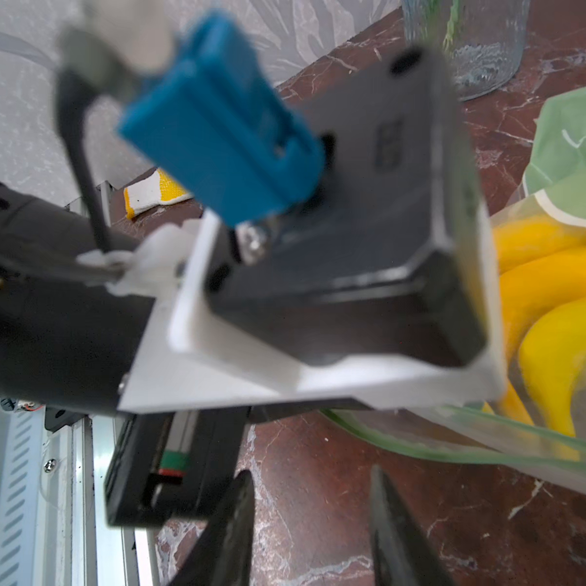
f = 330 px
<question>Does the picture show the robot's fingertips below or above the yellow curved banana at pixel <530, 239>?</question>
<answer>below</answer>
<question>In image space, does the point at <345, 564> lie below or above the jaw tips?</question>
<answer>below</answer>
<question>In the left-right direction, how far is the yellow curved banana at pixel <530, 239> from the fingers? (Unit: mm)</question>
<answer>130 mm to the right</answer>
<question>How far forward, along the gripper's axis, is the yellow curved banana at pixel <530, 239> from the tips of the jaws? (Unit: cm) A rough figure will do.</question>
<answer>about 13 cm</answer>
